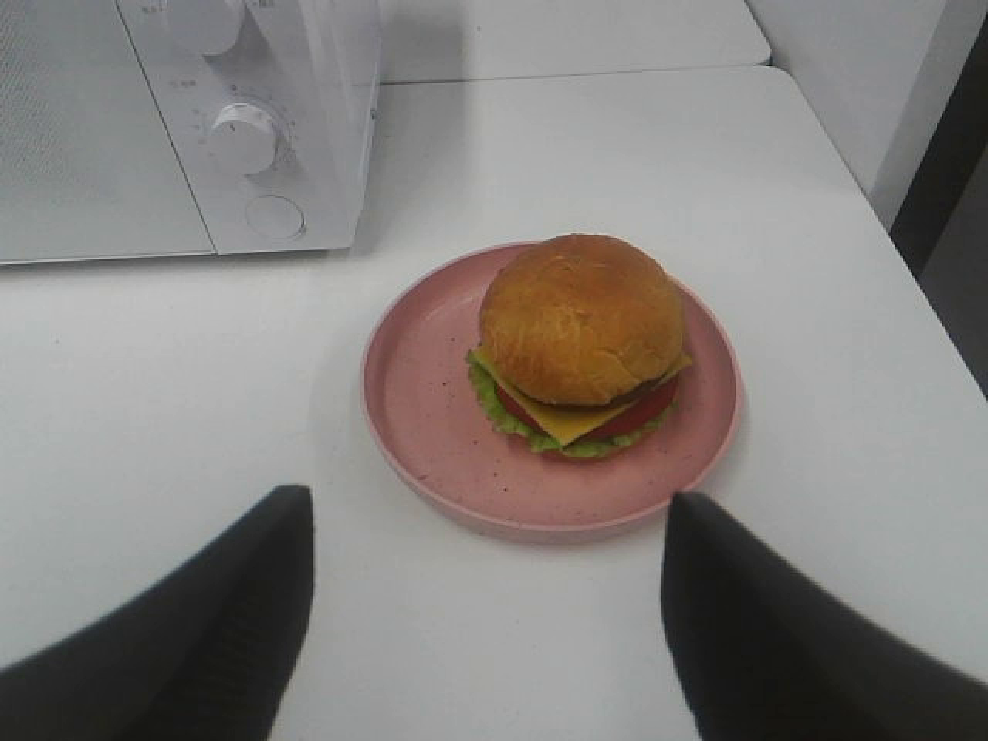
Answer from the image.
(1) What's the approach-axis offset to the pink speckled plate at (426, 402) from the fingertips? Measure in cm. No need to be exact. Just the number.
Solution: 30
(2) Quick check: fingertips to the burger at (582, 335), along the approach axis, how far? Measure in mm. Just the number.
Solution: 229
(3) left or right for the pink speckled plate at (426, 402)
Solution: left
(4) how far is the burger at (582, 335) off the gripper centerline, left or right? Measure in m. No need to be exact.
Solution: right: 0.04
